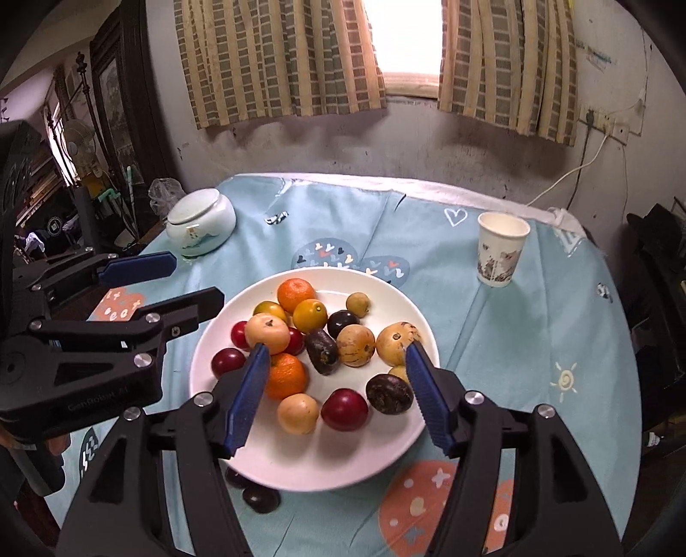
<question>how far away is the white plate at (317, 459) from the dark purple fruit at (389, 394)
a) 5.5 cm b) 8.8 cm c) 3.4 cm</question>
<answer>b)</answer>
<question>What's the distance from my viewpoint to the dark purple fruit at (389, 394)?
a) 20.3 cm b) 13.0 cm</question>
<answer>a)</answer>
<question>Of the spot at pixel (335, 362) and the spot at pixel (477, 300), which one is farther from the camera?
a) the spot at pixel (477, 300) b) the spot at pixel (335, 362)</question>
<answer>a)</answer>
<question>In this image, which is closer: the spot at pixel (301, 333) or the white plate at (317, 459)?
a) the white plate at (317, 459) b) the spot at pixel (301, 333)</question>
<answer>a)</answer>
